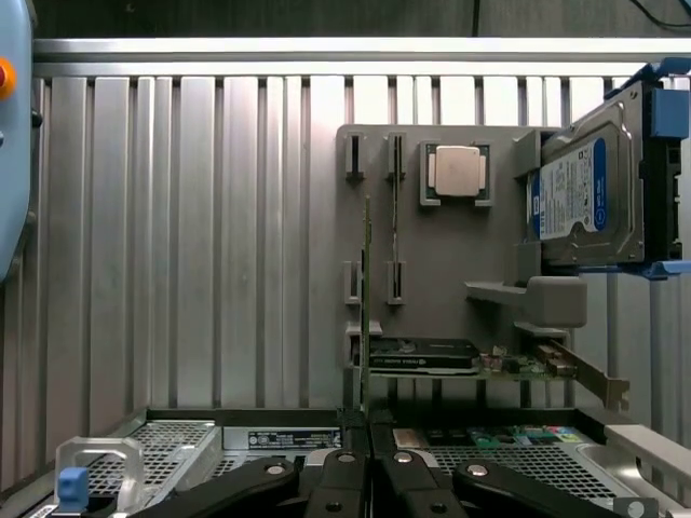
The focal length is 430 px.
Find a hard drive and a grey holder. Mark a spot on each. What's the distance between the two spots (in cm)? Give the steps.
Hard drive: pixel (603, 189), depth ≈ 26.3 cm
Grey holder: pixel (553, 301), depth ≈ 23.9 cm
Gap in the image plane ≈ 8.1 cm
Depth gap = 26.3 − 23.9 = 2.4 cm
Straight-line distance = √(gap in the image plane² + depth gap²) = √(8.1² + 2.4²) = 8.4 cm
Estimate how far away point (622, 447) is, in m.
0.304
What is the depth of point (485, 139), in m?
0.369
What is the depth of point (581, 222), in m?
0.287
